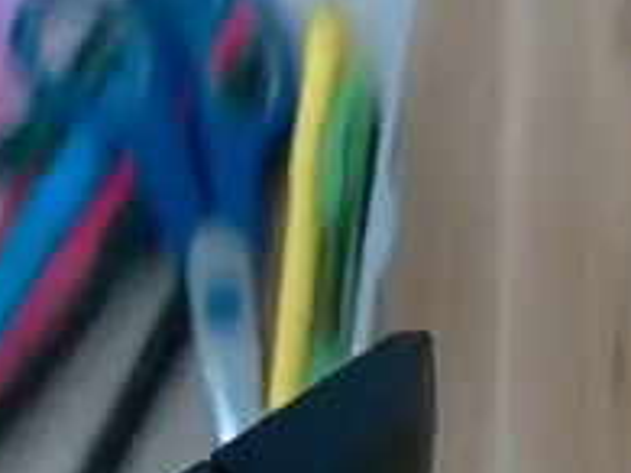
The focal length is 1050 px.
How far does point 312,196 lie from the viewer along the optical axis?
29.5 cm

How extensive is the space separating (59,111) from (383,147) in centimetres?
9.0

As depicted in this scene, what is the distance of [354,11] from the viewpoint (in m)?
0.34

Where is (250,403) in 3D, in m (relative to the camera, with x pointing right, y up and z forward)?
(-0.015, -0.043, 0.280)

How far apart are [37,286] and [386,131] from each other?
106mm

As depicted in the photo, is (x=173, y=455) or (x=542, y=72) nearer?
(x=173, y=455)

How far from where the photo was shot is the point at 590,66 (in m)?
0.33

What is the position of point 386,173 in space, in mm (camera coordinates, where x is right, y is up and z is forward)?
(21, 18, 305)

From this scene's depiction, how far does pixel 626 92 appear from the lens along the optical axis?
31.9 cm

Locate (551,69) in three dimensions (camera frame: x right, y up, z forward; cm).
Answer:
(7.5, 5.3, 32.7)

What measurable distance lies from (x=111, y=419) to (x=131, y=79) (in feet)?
0.31

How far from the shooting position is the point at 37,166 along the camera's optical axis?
1.058 ft

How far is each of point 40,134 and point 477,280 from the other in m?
0.13

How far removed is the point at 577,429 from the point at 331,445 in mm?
213

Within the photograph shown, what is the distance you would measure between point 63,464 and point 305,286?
78mm

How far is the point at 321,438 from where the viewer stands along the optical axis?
0.08 metres

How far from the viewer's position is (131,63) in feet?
1.03

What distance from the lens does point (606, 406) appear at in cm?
27.9

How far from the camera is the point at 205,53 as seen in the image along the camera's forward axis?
31.5 centimetres
